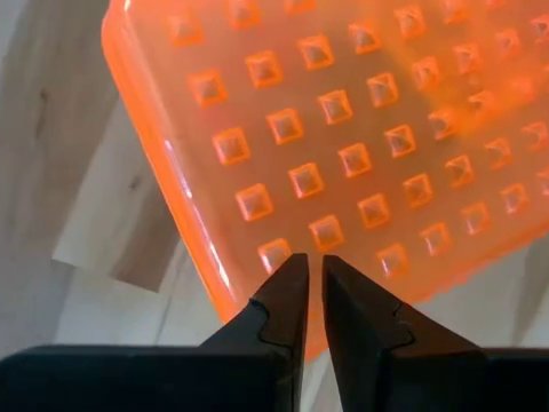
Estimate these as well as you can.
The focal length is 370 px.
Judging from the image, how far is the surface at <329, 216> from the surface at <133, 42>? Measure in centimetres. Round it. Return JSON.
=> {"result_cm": 8}
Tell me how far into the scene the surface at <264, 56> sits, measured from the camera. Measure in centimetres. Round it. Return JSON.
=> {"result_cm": 12}
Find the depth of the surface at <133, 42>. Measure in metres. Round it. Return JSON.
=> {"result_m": 0.12}
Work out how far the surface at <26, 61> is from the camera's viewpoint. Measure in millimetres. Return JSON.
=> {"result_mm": 144}
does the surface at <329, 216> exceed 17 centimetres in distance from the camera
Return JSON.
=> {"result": false}
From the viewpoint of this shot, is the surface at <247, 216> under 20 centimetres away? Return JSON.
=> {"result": true}
